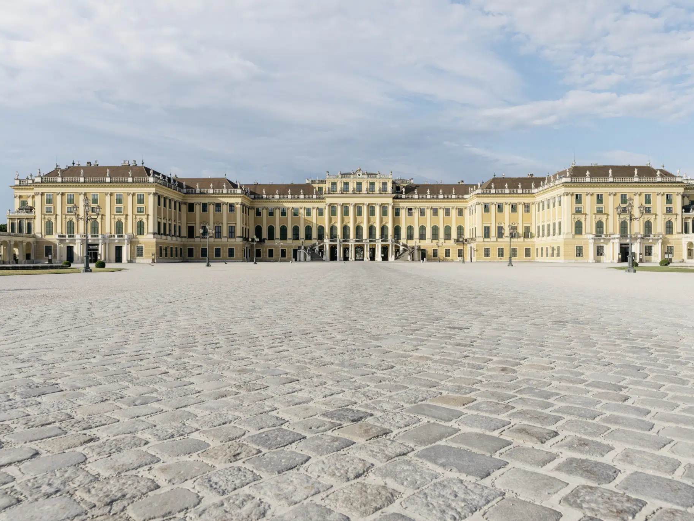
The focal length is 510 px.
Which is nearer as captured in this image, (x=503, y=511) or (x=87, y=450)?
(x=503, y=511)

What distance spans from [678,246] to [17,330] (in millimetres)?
77382

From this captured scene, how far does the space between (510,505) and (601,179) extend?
73.6 m

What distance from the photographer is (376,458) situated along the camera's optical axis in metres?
2.85

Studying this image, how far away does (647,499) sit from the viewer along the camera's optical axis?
2.35 meters

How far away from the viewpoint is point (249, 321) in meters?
8.71

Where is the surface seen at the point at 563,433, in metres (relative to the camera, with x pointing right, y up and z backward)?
(1.39, -1.11, -3.23)

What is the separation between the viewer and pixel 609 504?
2.33m

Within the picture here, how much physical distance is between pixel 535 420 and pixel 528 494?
1.17 metres

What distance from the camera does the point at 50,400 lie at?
400cm

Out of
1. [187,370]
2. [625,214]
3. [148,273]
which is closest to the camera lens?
[187,370]

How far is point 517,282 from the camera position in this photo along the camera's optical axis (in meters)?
21.2

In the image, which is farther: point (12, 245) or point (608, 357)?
point (12, 245)

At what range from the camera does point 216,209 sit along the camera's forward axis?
80384mm

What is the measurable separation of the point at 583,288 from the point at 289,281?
11627 mm

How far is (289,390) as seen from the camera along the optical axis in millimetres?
4309

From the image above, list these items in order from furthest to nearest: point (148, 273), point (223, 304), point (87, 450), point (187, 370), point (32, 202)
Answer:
point (32, 202) → point (148, 273) → point (223, 304) → point (187, 370) → point (87, 450)

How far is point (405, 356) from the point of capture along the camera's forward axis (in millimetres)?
5716

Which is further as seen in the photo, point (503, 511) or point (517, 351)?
point (517, 351)

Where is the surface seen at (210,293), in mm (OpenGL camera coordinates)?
(-4023, -969, -15068)

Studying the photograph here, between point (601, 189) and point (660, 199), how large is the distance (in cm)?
811

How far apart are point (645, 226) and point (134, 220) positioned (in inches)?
2702

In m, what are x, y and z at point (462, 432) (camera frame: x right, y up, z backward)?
(0.74, -1.10, -3.22)
